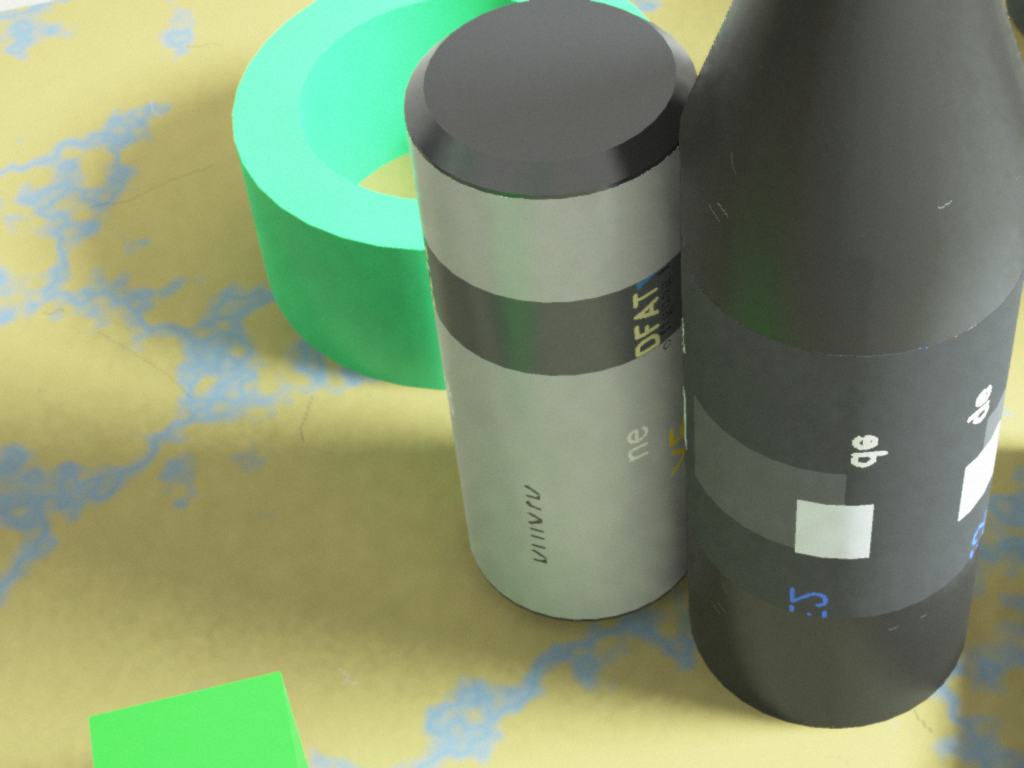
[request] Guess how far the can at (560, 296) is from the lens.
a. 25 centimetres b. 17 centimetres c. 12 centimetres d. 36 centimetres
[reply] d. 36 centimetres
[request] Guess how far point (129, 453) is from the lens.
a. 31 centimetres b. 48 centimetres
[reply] b. 48 centimetres
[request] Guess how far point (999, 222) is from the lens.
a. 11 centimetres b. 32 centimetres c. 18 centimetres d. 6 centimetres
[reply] b. 32 centimetres
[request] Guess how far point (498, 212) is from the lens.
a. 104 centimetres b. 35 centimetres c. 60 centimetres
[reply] b. 35 centimetres
